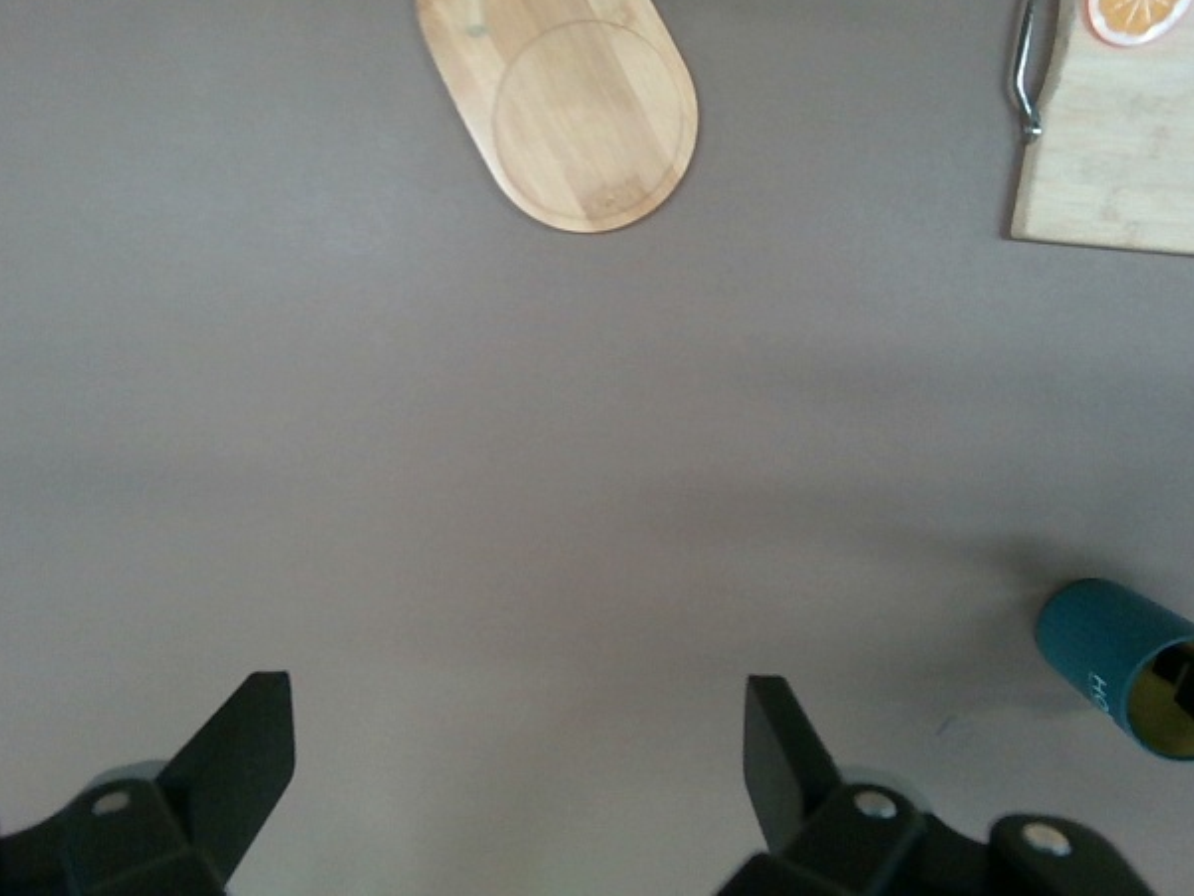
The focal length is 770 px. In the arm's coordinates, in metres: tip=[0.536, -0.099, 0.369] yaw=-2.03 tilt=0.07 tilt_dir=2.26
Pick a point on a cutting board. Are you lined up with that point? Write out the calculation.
Cutting board: at (563, 70)
Spot straight below the gripper: (567, 434)
Offset right in the image ~ 0.003 m
Offset up in the image ~ 0.235 m
Image right, in the arm's axes = (cos(yaw), sin(yaw)) = (cos(-2.03), sin(-2.03)) = (-0.443, -0.896)
Image up, in the arm's axes = (-sin(yaw), cos(yaw)) = (0.896, -0.443)
Move = offset right * image right + offset up * image up = 0.003 * (-0.443, -0.896) + 0.235 * (0.896, -0.443) = (0.209, -0.107) m
Goal = tip + move = (0.536, -0.099) + (0.209, -0.107) = (0.745, -0.206) m
Distance to move = sqrt(0.209**2 + (-0.107)**2) = 0.235 m
Lined up (within 0.02 m)? 0.235 >= 0.02, so no
